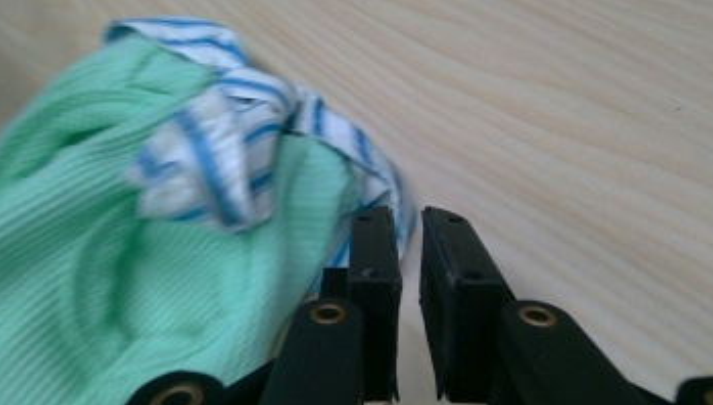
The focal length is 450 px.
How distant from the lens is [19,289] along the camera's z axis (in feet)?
0.335

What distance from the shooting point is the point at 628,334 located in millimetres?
124

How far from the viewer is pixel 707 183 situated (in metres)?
0.147

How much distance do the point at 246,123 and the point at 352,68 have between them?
81 millimetres

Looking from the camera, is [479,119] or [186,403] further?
[479,119]

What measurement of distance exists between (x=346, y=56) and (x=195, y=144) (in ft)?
0.312

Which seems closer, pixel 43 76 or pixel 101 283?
pixel 101 283

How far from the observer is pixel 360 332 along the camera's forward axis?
64 millimetres

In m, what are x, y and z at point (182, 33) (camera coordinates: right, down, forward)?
(-0.067, -0.065, 0.171)

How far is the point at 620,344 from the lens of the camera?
0.123 m

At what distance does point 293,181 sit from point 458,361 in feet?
0.221

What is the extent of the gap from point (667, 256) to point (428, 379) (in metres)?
0.084

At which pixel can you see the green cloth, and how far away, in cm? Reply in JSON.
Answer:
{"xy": [60, 303], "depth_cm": 10.2}

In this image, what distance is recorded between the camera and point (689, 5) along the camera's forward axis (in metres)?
0.193

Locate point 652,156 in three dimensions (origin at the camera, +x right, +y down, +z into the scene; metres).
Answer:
(0.104, -0.016, 0.154)

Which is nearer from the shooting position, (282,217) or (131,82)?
(282,217)

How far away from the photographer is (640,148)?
15.7 cm

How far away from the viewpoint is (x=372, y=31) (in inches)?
7.83
